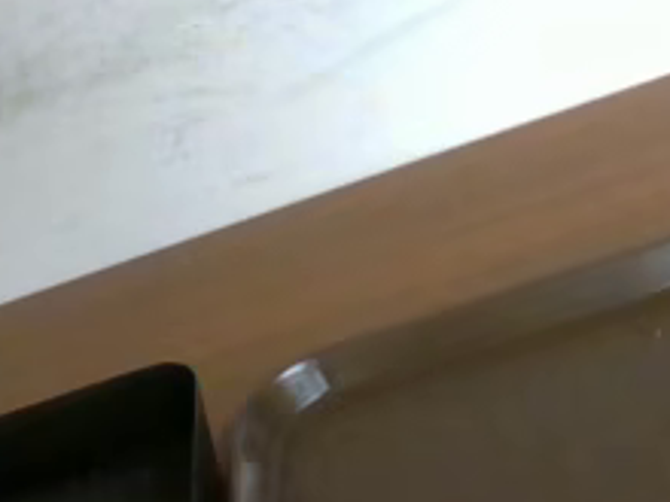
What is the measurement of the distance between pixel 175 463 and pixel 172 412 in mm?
22

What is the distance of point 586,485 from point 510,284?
0.478 ft

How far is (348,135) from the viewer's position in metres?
0.621

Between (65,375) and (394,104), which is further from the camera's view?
(394,104)

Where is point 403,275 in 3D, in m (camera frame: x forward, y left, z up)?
(0.507, -0.034, -0.013)

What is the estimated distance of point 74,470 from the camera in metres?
0.429

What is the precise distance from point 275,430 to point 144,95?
26.6cm

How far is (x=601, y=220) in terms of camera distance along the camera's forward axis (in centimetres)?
49.5

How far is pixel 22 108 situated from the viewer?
1.946ft

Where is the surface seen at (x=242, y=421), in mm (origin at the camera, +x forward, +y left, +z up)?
(409, 39, -72)

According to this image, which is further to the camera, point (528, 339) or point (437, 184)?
point (437, 184)

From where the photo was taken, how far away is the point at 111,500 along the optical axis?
0.407 m

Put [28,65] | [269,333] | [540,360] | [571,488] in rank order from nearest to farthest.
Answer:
[571,488] < [540,360] < [269,333] < [28,65]

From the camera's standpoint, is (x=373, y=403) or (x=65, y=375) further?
(x=65, y=375)

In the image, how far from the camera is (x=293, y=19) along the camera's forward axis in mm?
587

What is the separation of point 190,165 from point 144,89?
0.055 meters

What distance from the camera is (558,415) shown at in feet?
1.230

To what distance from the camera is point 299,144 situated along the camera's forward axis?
24.43 inches

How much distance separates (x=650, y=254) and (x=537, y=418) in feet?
0.313

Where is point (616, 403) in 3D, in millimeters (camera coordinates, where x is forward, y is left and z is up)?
(370, -103, -57)

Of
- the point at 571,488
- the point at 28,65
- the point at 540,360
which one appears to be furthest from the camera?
the point at 28,65

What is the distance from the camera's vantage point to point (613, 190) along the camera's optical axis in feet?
1.692

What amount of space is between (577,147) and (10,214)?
0.347 m
